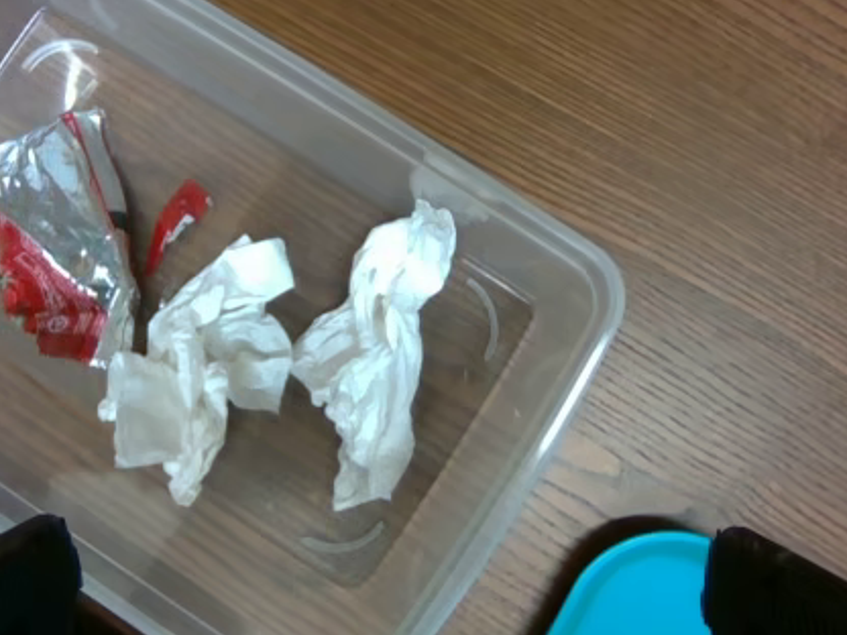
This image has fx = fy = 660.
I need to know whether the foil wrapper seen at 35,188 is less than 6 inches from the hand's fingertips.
No.

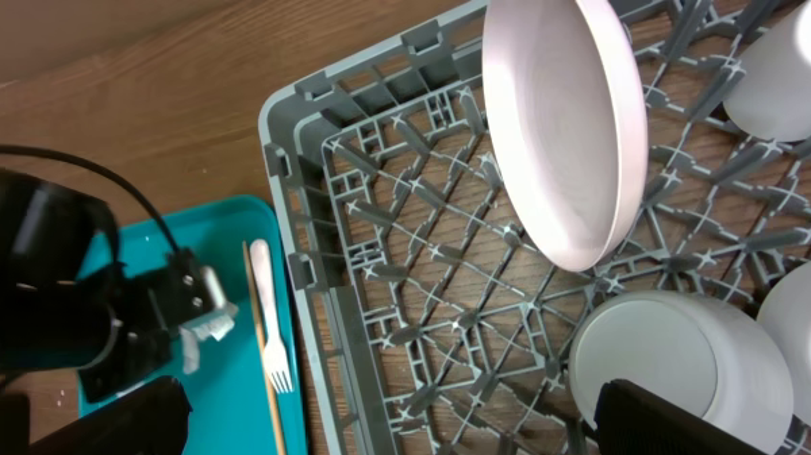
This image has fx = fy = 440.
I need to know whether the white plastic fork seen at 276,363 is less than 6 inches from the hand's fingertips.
No.

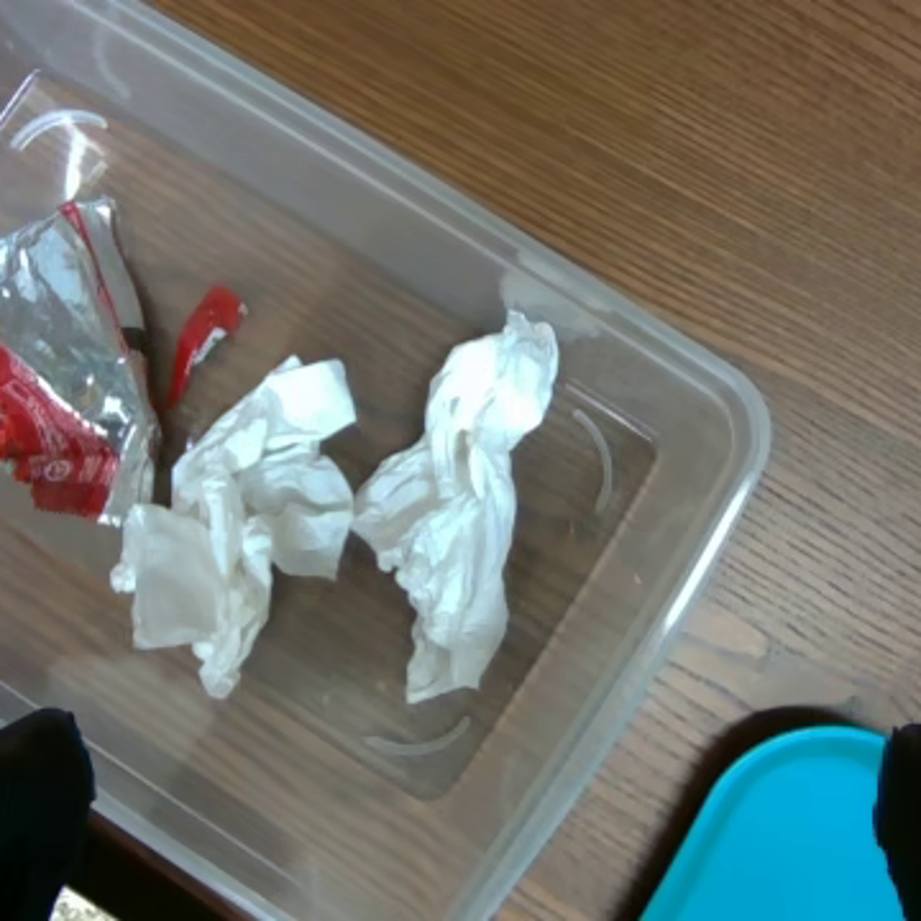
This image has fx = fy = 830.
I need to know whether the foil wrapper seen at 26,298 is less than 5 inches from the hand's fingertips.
No.

